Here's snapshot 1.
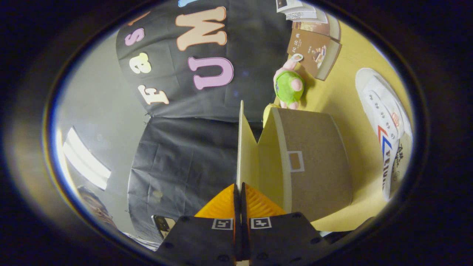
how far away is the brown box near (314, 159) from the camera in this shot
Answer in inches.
7.0
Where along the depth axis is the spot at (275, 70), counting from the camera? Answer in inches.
25.1
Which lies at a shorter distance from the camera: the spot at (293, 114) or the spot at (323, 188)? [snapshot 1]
spot at (323, 188)
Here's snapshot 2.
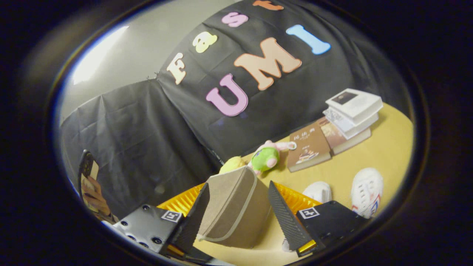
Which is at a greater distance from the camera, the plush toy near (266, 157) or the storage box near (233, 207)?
plush toy
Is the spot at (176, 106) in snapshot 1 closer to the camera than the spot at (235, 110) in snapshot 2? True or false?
False
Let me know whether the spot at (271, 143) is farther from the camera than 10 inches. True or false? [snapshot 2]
True
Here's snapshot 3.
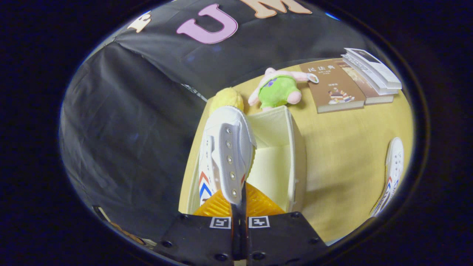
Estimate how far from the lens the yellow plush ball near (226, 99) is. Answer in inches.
17.6
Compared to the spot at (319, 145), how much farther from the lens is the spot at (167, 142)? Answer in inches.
15.2
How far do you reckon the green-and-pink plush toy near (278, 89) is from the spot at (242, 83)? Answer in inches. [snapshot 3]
14.9
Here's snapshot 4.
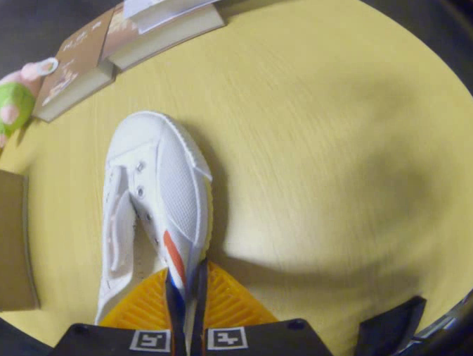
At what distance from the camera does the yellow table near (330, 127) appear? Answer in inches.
7.3
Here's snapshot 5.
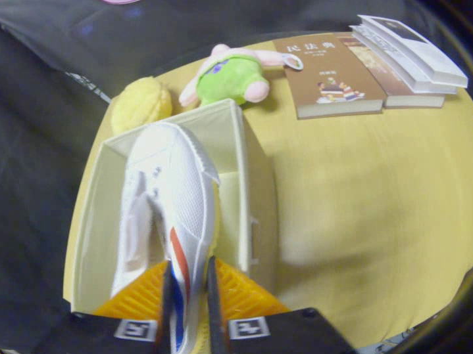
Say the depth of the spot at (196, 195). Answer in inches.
5.2
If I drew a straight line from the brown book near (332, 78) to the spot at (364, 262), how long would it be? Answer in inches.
13.9
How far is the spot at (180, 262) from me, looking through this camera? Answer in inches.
4.6
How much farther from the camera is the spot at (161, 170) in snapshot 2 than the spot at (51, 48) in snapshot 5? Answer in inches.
12.4
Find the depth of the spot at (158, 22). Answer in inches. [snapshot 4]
8.4
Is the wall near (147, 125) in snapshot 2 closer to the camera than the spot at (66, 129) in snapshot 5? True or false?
False
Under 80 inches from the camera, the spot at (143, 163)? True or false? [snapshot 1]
True
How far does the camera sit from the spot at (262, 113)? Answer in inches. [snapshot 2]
32.9
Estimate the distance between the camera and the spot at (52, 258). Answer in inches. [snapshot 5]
19.1
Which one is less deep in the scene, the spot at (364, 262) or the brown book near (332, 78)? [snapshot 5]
spot at (364, 262)
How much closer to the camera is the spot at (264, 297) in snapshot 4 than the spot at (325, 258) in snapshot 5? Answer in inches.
4.4
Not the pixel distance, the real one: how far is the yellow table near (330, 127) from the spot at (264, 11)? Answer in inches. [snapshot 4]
8.1
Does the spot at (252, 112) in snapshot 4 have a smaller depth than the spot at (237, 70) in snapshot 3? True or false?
True
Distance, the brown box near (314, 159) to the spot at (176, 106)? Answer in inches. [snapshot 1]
48.1
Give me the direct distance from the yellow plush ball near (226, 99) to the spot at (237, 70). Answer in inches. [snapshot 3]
13.8
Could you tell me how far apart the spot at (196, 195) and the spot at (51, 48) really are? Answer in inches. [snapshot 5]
35.5
